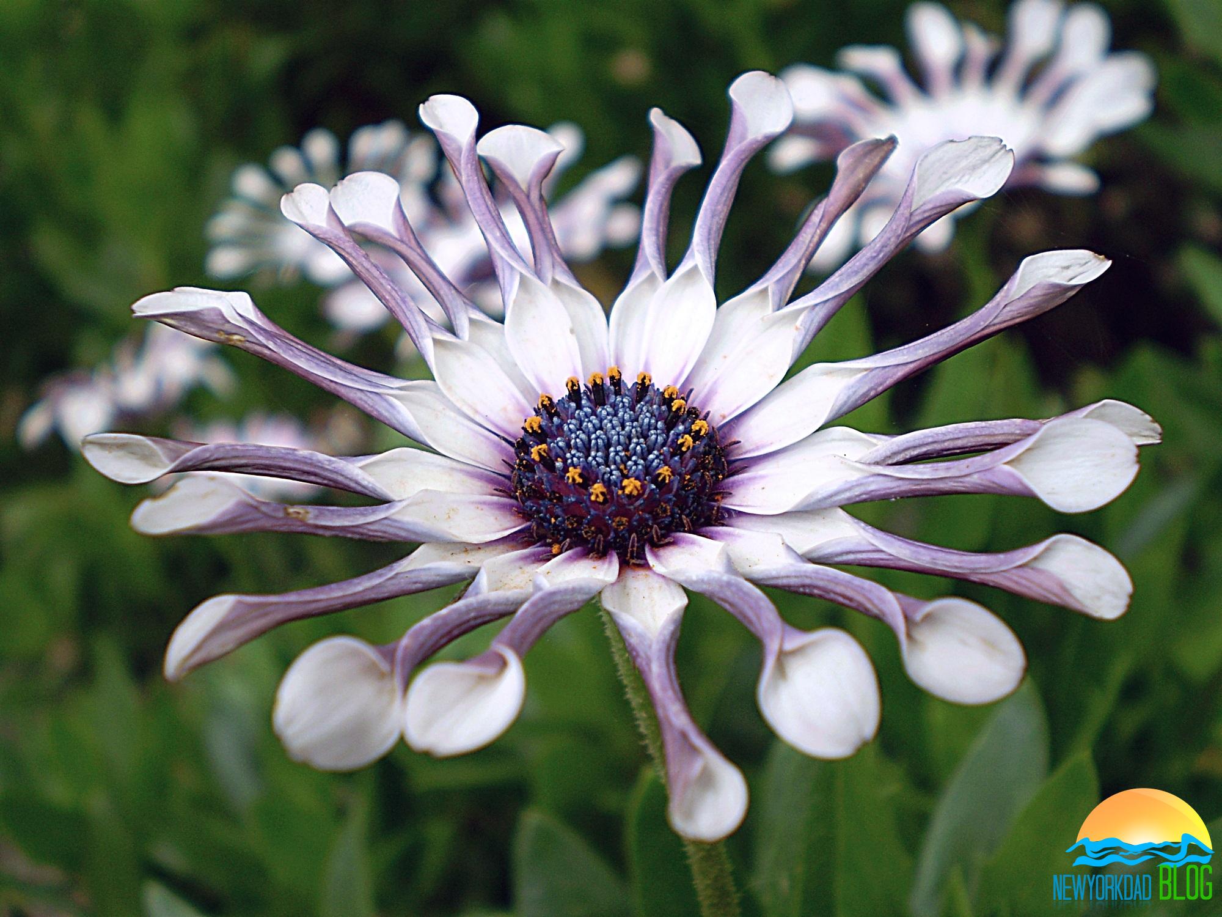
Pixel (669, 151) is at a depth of 105 mm.
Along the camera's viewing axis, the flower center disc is 105 mm out.
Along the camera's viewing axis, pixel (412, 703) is 80 mm out.
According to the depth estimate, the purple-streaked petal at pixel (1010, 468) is 86 mm from the camera.
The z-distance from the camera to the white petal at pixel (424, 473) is 100 mm.
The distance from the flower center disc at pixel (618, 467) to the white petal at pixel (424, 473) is 13 mm.
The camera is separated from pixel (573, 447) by 105 mm.
